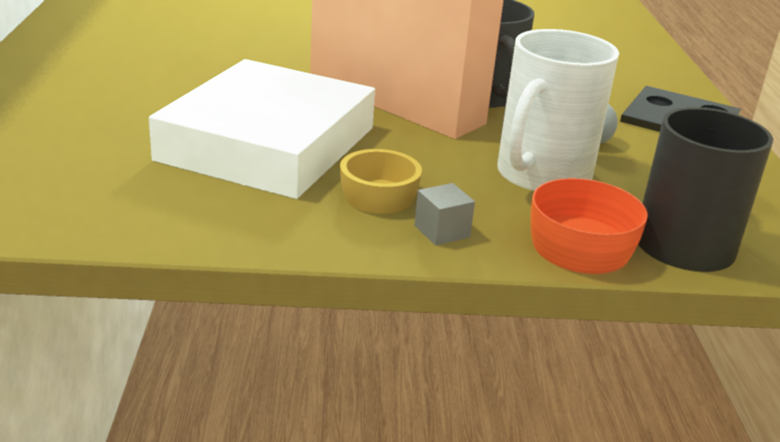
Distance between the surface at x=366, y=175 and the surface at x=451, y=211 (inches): 4 inches
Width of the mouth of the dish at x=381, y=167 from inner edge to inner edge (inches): 2 inches
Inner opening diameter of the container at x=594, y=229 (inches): 3 inches
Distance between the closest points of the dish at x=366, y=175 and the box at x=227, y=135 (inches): 1 inch
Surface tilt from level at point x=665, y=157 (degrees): 90°
